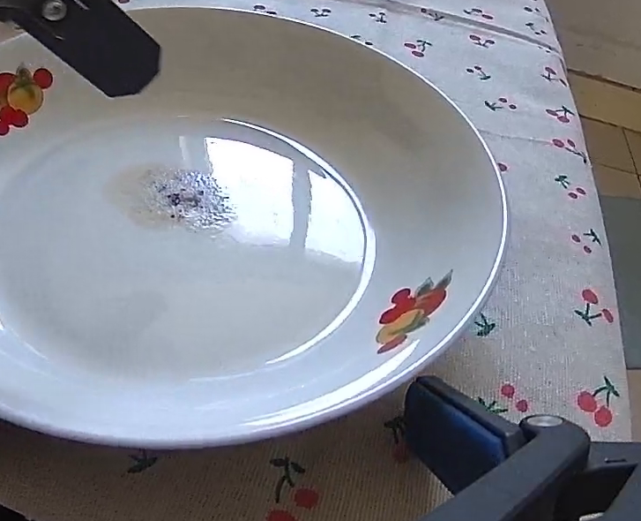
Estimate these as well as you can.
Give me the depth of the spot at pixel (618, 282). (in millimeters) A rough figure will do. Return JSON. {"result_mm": 1015}
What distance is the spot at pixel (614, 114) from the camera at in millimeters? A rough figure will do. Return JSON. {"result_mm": 1339}
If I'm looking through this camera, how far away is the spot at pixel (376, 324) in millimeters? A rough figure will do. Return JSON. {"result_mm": 157}
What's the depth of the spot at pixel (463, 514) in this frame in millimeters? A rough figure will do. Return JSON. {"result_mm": 71}
